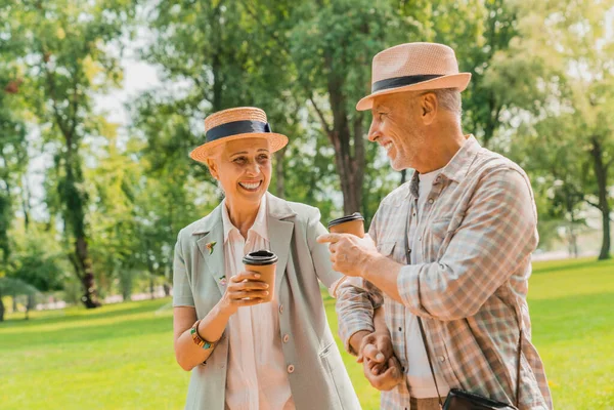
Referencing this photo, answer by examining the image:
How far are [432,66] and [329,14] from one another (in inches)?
953

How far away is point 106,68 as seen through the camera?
3981 cm

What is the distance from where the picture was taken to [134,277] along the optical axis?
59312mm

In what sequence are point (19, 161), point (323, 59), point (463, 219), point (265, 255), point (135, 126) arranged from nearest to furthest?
1. point (463, 219)
2. point (265, 255)
3. point (323, 59)
4. point (135, 126)
5. point (19, 161)

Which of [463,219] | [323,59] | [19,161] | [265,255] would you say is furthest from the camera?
[19,161]

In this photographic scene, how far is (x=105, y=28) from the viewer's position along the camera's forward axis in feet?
125

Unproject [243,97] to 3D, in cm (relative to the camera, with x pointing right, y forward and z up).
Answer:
(-273, 3238, 456)

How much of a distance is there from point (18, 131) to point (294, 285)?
4039 cm

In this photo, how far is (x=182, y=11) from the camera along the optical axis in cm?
3139

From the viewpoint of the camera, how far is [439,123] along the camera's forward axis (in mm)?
2889

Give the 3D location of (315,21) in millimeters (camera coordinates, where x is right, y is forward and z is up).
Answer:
(302, 26297, 6367)

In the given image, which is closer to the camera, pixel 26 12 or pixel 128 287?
pixel 26 12

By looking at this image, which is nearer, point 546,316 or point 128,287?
point 546,316

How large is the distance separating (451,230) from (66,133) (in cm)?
4141

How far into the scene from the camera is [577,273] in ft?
121

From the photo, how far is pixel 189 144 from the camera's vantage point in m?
34.9

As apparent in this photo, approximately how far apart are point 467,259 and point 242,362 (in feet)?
5.54

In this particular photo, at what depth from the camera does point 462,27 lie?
33.7 meters

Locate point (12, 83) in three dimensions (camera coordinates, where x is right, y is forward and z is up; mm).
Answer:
(-15294, 39438, 6304)

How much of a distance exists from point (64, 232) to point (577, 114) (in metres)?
32.7

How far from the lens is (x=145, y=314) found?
33156mm

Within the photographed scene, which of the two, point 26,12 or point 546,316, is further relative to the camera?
point 26,12

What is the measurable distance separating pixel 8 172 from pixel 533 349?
1726 inches
